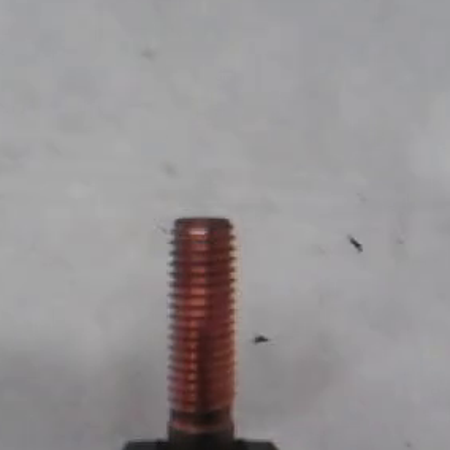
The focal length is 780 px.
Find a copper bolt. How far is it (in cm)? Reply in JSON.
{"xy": [203, 240], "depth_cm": 10.4}
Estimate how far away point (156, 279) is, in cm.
16.5
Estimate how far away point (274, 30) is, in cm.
17.0
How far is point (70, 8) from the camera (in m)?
0.16
